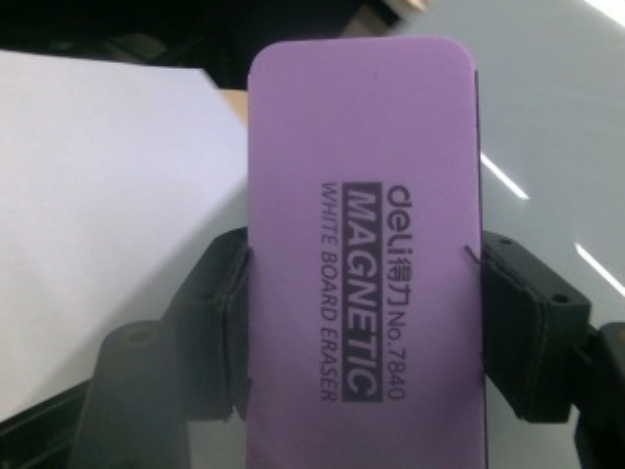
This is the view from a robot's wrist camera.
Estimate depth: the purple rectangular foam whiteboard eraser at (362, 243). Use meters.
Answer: 0.085 meters
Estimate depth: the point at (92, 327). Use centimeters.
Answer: 24.8 centimeters
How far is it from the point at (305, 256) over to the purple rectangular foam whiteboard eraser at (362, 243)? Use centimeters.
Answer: 1.2 centimeters
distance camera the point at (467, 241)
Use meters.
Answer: 0.083 meters
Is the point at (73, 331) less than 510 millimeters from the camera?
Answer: yes
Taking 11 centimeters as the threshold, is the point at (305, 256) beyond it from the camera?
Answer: no
